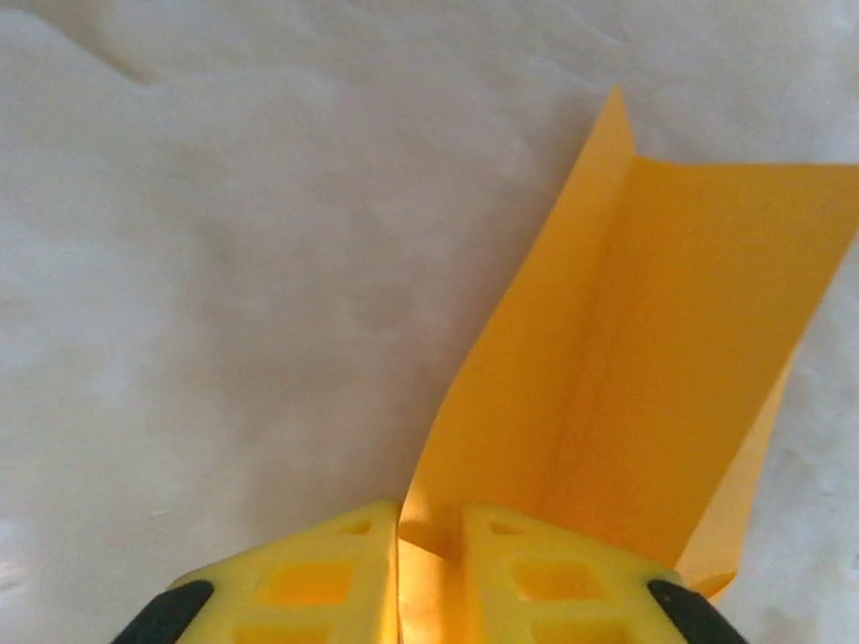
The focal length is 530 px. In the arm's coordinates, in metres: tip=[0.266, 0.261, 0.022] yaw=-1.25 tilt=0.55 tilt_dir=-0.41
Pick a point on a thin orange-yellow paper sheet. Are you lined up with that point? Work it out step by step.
Thin orange-yellow paper sheet: at (610, 408)
Where the gripper would land: (433, 527)
Error right in the picture: about 0.044 m
Error up in the picture: about 0.016 m
Picture right, in the arm's axes = (cos(yaw), sin(yaw)) = (cos(-1.25), sin(-1.25)) = (0.315, -0.949)
Picture up, in the arm's axes = (-sin(yaw), cos(yaw)) = (0.949, 0.315)
Move = error right * picture right + error up * picture up = 0.044 * (0.315, -0.949) + 0.016 * (0.949, 0.315) = (0.029, -0.037) m
New position = tip + move = (0.266, 0.261) + (0.029, -0.037) = (0.295, 0.224) m
Distance to move = sqrt(0.029^2 + (-0.037)^2) = 0.047 m
Lined up (within 0.02 m)? 0.047 >= 0.02, so no
